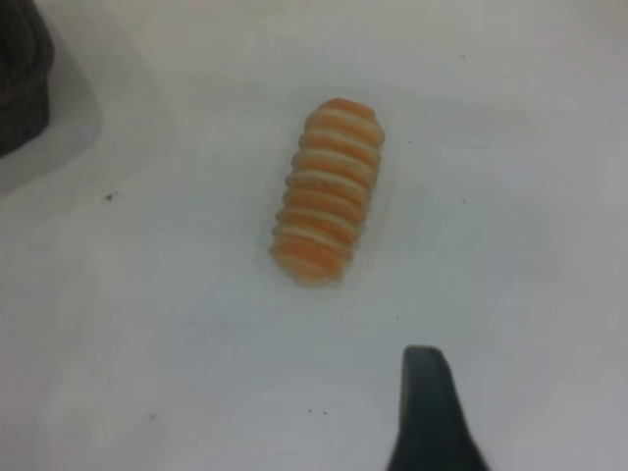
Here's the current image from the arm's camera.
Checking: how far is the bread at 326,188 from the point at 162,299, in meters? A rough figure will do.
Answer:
Approx. 0.14 m.
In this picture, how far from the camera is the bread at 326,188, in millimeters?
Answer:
Approx. 426 mm.
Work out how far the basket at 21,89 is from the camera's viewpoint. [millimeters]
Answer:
Approx. 431 mm.
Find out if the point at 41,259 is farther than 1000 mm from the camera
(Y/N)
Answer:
N.
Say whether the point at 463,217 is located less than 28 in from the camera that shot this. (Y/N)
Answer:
Y.
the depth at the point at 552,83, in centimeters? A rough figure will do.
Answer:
Approx. 50 cm.
